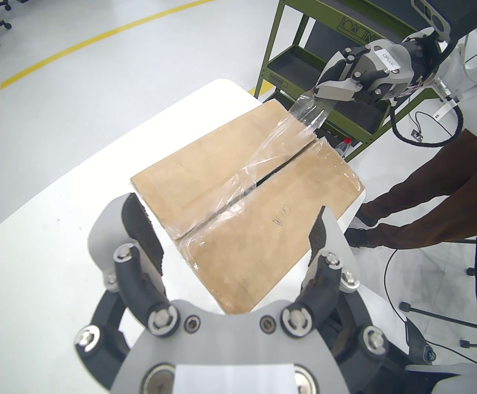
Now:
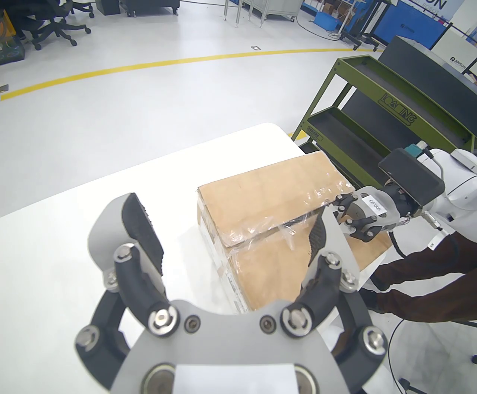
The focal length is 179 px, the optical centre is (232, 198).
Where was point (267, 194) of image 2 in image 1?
[215, 166]
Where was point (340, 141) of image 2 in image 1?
[307, 84]
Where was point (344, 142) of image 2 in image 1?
[312, 84]
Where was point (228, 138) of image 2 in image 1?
[175, 108]
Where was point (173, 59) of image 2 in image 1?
[108, 30]
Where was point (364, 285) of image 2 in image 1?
[351, 225]
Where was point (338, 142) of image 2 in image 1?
[305, 85]
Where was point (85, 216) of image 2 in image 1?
[37, 237]
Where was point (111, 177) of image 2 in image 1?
[52, 187]
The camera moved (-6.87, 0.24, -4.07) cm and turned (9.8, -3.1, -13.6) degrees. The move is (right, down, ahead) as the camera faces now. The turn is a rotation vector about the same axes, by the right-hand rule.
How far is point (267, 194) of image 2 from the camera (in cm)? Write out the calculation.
In image 1: (215, 166)
Lens distortion: small
Without the rotation = (215, 166) rotated by (-9.8, 3.1, 13.6) degrees = (229, 195)
Parallax in x = 229 - 267 = -38 px
Pixels from centre = 229 - 232 = -3 px
Depth = (focal length * move right - pixels from centre * move ahead) / parallax = (179 * (-6.87) - (-3) * (-4.07)) / (-38) = (-1229.73 - 12.21) / (-38) = -1241.94 / (-38) = 32.7 cm
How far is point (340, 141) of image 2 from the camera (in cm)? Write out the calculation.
In image 1: (307, 84)
Lens distortion: small
Without the rotation = (307, 84) rotated by (-9.8, 3.1, 13.6) degrees = (332, 141)
Parallax in x = 332 - 340 = -8 px, too small to triangulate
Estimated depth ≈ 102.7 cm
